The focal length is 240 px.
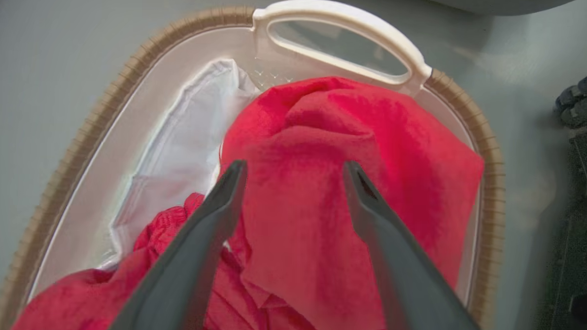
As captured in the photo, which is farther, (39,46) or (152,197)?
(39,46)

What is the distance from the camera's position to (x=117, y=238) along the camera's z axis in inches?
6.43

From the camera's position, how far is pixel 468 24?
1.105 ft

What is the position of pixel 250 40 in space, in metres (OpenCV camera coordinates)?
(-0.031, -0.090, 0.164)

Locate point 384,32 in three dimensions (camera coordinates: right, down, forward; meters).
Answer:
(0.052, -0.075, 0.130)

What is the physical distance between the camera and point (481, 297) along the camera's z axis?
119mm

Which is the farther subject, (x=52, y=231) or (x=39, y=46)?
(x=39, y=46)

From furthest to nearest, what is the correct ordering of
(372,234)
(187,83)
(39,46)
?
(39,46) > (187,83) > (372,234)

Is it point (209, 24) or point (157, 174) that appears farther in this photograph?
point (157, 174)

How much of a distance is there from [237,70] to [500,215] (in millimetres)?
194

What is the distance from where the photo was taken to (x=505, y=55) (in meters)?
0.33

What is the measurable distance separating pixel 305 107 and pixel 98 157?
13.2 cm

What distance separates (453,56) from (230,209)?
0.39 metres

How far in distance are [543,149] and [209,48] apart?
429 mm

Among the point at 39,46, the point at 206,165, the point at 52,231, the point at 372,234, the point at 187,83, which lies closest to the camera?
the point at 372,234

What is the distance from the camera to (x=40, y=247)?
4.86 inches

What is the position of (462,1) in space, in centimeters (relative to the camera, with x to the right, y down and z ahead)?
(20.7, -20.0, 27.1)

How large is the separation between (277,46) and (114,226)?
173 millimetres

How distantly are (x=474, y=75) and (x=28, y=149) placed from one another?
1.986 ft

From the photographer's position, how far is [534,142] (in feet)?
1.01

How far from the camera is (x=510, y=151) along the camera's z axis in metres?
0.31

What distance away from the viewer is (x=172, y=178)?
196 millimetres

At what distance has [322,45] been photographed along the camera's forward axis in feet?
1.05
